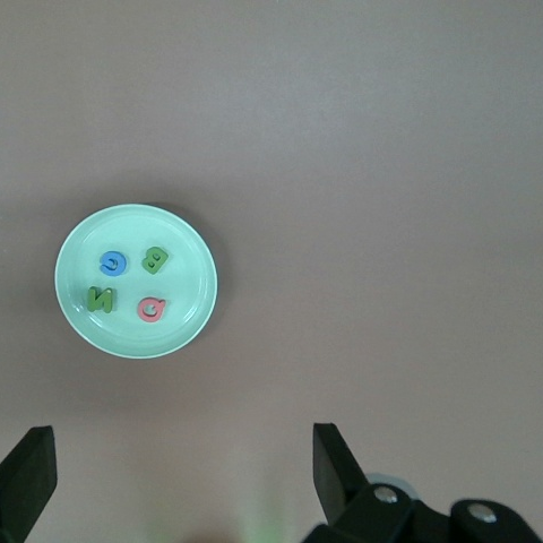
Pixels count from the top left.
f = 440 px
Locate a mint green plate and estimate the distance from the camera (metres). 188,272, 0.551 m
